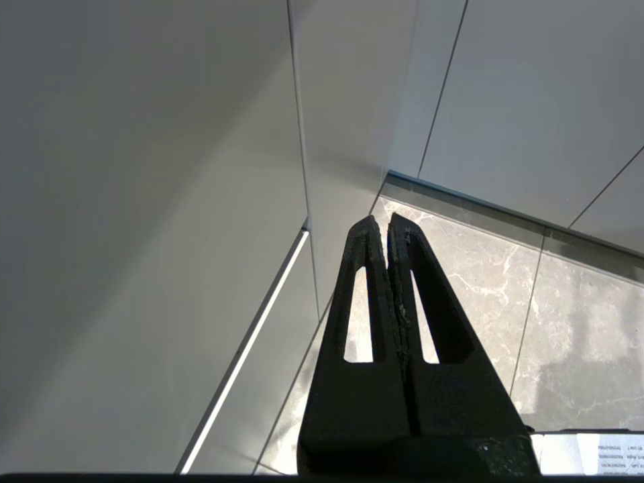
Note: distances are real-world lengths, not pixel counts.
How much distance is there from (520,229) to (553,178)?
0.226m

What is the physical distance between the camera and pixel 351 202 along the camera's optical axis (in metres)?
0.643

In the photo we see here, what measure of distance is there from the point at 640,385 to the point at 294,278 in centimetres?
76.4

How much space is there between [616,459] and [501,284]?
1.410ft

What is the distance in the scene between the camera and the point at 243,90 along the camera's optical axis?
9.14 inches

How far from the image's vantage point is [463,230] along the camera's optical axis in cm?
96.7

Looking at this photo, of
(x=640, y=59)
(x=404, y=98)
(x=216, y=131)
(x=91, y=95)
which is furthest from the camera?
(x=404, y=98)

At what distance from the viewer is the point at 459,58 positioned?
25.33 inches

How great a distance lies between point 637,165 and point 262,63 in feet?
2.245

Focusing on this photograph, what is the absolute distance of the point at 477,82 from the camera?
66.6 centimetres

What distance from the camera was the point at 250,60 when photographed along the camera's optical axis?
0.228m

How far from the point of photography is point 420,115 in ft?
2.518

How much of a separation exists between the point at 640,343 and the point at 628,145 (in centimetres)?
43.4

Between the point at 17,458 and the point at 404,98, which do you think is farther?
the point at 404,98

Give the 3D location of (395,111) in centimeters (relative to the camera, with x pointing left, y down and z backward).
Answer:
(-12.1, -21.6, -72.1)

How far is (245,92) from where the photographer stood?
0.235 meters

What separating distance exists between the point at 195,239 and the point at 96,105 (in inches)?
4.04

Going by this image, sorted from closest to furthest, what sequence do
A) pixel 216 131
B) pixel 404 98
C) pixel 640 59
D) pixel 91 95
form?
pixel 91 95 < pixel 216 131 < pixel 640 59 < pixel 404 98

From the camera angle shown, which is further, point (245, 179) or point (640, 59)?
point (640, 59)

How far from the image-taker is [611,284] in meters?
0.909

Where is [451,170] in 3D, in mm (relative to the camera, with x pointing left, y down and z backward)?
(-255, -140, -853)

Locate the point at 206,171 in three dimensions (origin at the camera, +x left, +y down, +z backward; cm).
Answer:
(5.9, -3.6, -22.6)

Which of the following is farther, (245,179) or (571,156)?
(571,156)
